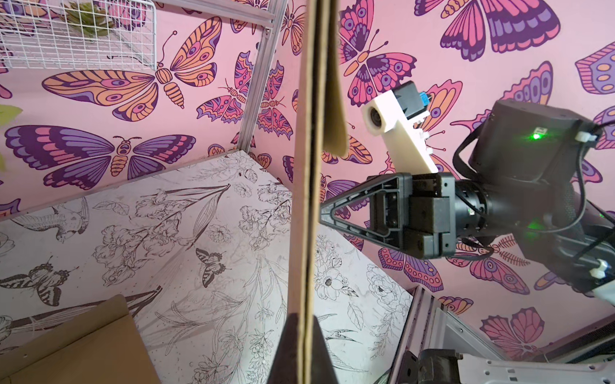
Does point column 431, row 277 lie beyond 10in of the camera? yep
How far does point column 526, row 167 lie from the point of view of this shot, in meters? 0.213
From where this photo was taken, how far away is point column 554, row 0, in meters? 0.418
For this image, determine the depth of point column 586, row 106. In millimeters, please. 438
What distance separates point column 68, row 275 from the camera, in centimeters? 41.6
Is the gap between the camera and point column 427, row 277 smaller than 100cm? yep
